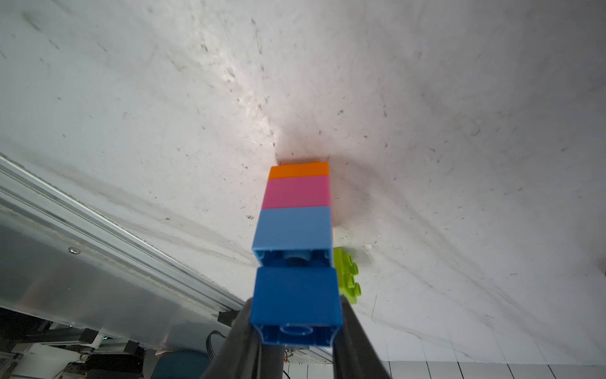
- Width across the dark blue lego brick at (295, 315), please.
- 3.1 cm
